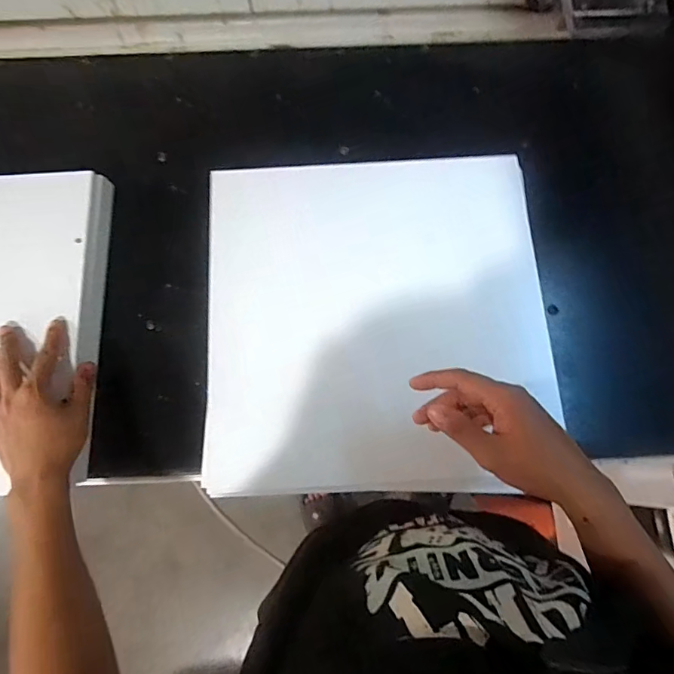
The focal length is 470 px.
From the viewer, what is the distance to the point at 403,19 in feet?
3.324

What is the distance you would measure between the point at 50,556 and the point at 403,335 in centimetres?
40.3

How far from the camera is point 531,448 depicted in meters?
0.376

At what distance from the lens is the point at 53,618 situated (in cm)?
39.4

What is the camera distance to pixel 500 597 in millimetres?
300

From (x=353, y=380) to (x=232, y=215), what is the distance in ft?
0.804

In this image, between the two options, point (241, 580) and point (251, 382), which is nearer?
point (251, 382)

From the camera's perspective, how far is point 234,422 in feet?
1.693

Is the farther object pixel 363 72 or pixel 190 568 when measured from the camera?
pixel 190 568

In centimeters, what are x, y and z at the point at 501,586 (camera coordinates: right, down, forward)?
(10.7, 16.3, 30.8)

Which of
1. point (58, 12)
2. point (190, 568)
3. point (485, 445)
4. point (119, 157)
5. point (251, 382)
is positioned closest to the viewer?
point (485, 445)

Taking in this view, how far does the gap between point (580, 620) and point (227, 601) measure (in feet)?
4.412

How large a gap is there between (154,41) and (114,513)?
4.068ft

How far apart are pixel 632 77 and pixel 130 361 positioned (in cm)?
80.3

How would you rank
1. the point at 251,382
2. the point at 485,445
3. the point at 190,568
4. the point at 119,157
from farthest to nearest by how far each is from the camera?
the point at 190,568
the point at 119,157
the point at 251,382
the point at 485,445

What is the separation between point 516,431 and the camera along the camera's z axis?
37.9 centimetres

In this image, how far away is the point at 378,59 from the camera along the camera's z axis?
670 millimetres

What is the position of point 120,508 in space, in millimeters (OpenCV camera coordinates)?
(-639, 506, 1398)

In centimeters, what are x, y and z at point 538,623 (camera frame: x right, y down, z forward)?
(11.6, 16.4, 27.2)

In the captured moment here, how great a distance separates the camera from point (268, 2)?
92.8 cm

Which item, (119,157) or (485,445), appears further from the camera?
(119,157)

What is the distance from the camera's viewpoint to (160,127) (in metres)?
0.670

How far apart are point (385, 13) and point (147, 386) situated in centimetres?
91.6
